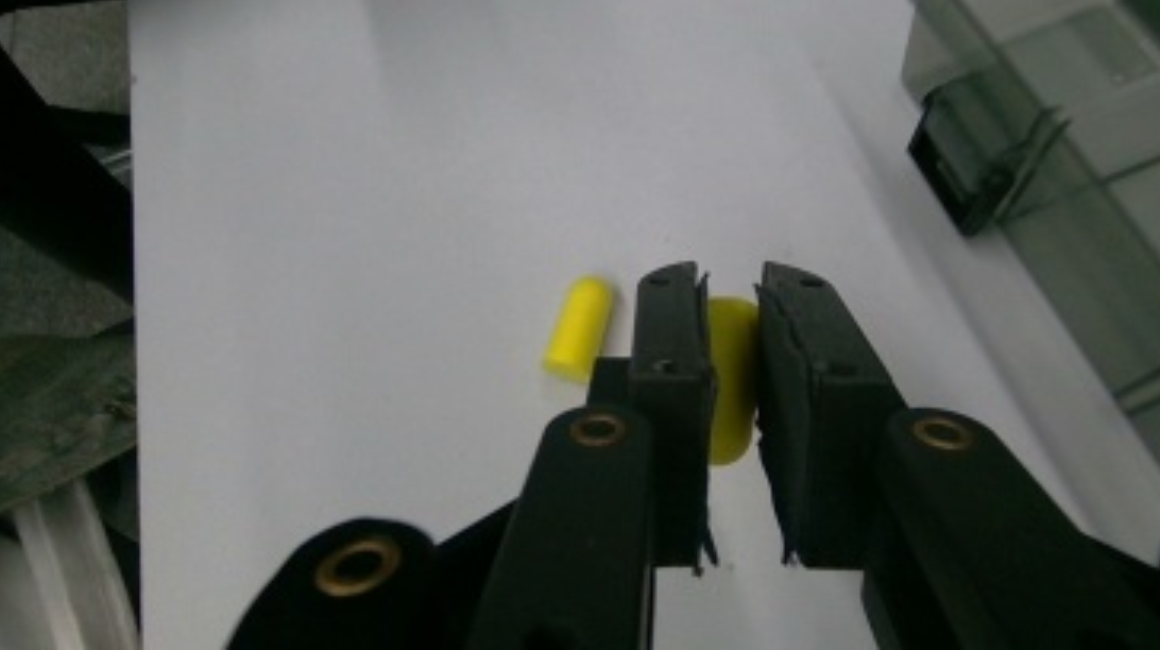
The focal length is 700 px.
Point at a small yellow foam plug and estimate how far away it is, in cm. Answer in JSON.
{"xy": [587, 307], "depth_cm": 16.3}
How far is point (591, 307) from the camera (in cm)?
16.4
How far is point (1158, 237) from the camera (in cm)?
15.8
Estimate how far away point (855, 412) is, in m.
0.071
